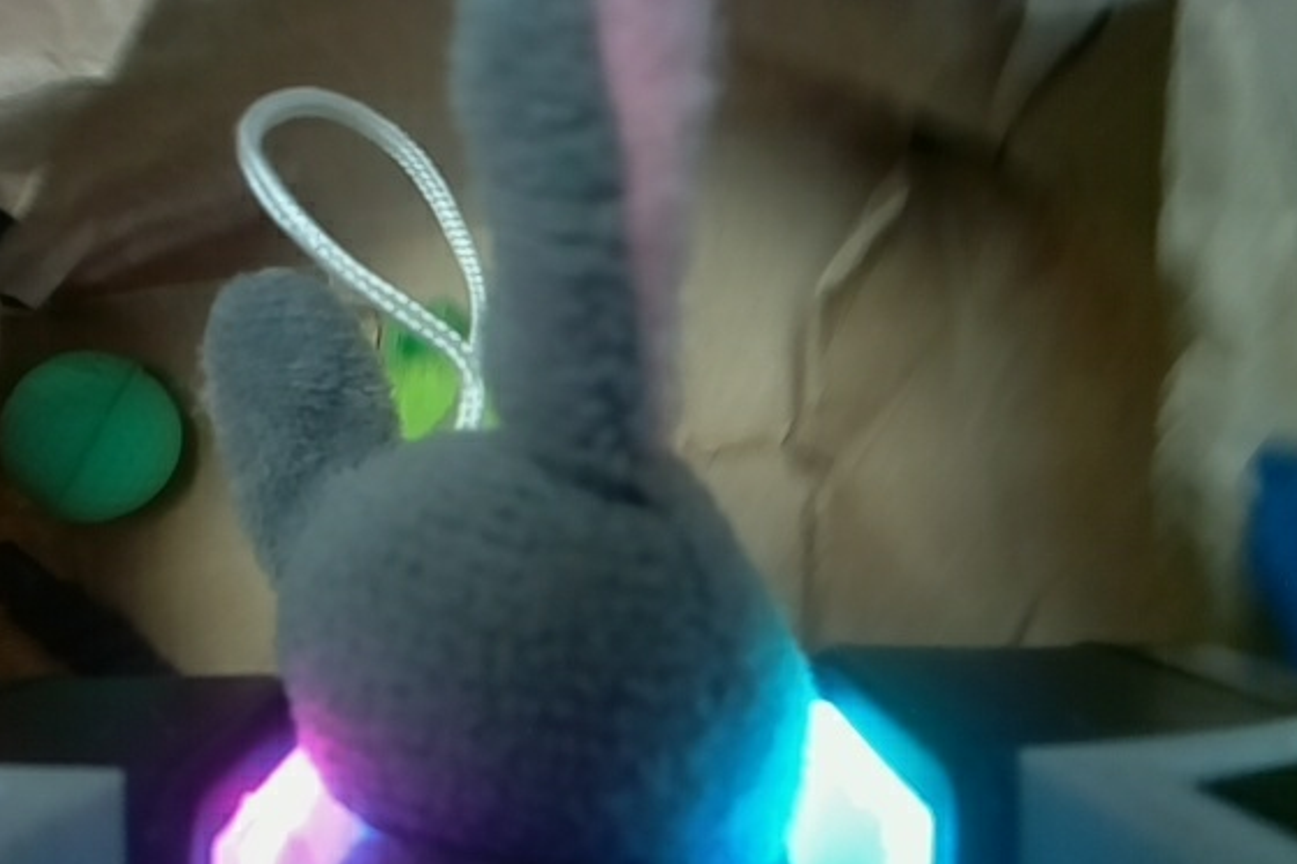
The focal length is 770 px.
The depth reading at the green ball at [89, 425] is 16.8 centimeters.
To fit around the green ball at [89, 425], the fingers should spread 3.9 centimeters.
